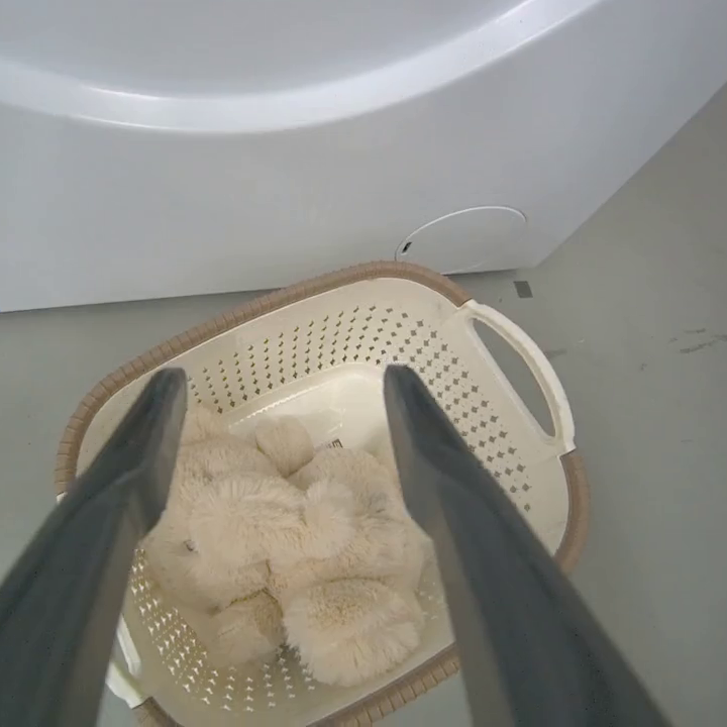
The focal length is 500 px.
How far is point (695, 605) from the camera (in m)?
0.429
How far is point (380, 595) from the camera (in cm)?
29.5
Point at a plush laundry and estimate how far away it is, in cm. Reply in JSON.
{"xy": [285, 535], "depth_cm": 30.4}
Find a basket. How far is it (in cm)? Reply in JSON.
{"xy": [466, 384], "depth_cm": 38.3}
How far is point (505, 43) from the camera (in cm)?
25.5
